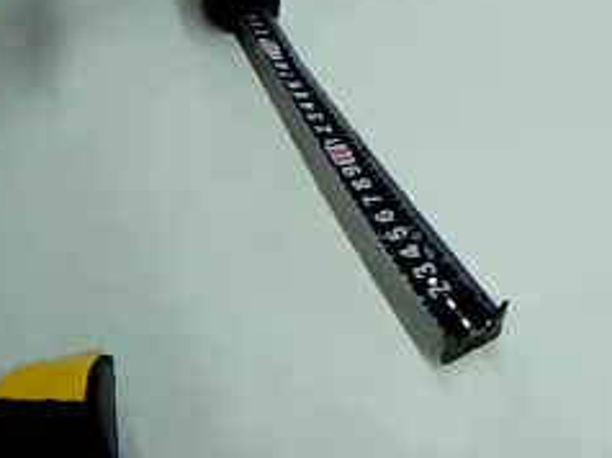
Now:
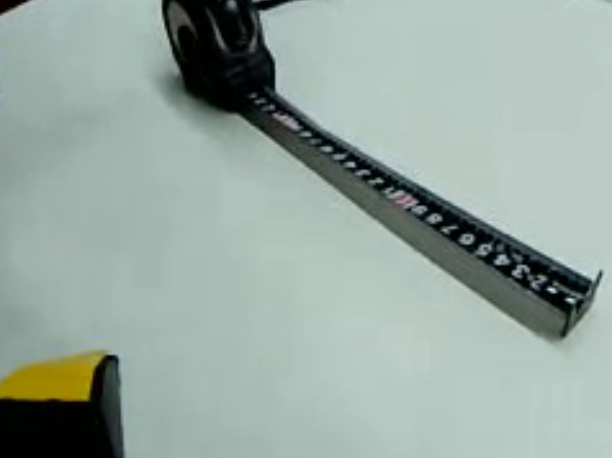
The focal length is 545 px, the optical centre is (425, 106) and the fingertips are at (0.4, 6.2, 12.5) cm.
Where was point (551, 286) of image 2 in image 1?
[451, 299]
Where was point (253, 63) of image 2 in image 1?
out of view
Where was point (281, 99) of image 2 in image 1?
[276, 24]
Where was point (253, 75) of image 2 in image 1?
out of view
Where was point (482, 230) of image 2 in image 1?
[405, 210]
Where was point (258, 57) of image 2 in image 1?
out of view
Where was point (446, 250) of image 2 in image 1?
[356, 225]
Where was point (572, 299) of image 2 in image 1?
[469, 323]
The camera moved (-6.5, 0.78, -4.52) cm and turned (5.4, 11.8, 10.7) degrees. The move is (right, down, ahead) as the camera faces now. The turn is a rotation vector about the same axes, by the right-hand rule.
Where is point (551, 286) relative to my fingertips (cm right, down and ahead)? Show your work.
Match in image 1: (451, 299)
Lens distortion: large, but it has little effect on this depth
With the camera's turn undone = (451, 299) rotated by (-5.4, -11.8, -10.7) degrees = (380, 362)
Parallax in x = 380 - 551 = -171 px
Pixels from centre = 380 - 425 = -45 px
Depth = (focal length · move right - pixels from centre · move ahead) / parallax = (545 · (-6.5) - (-45) · (-4.52)) / (-171) = (-3542.5 - 203.4) / (-171) = -3745.9 / (-171) = 21.9 cm
Right of the camera ≈ 5.4 cm
Down from the camera ≈ 7.6 cm
From the fingertips = (right, down, depth) - fingertips = (5.4, 7.6, 21.9) - (0.4, 6.2, 12.5) = (5.0, 1.4, 9.4) cm
If I closed now, would that point be between the fingertips? no
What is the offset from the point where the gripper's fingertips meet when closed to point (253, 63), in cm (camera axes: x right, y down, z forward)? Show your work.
Match in image 1: out of view, so can't triangulate
Depth ≈ 33.8 cm
Right of the camera ≈ -11.1 cm
Down from the camera ≈ -2.8 cm
From the fingertips = (right, down, depth) - fingertips = (-11.1, -2.8, 33.8) - (0.4, 6.2, 12.5) = (-11.5, -9.0, 21.3) cm
If I closed now, would that point be between the fingertips? no
